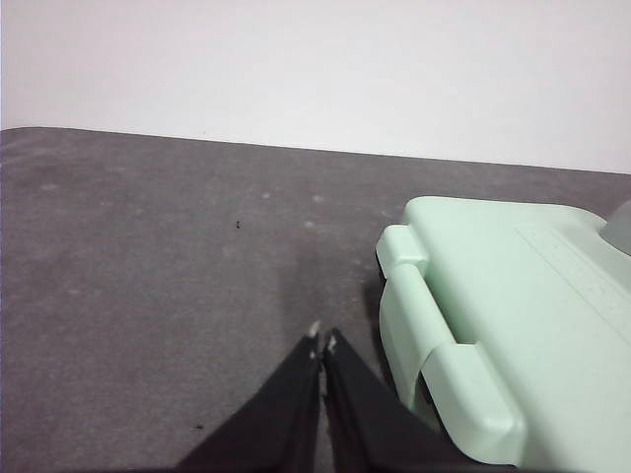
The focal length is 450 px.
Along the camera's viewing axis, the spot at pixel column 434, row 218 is thirty-two centimetres out.
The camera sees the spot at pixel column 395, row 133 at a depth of seventy-two centimetres.
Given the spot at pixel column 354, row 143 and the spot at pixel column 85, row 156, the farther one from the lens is the spot at pixel column 354, row 143.
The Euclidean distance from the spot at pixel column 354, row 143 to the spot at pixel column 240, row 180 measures twenty-three centimetres.
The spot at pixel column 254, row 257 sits forty-one centimetres from the camera.
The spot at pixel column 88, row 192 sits forty-nine centimetres from the camera.
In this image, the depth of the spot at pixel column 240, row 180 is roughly fifty-seven centimetres.
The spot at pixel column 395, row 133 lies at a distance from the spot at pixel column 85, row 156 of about forty-five centimetres.
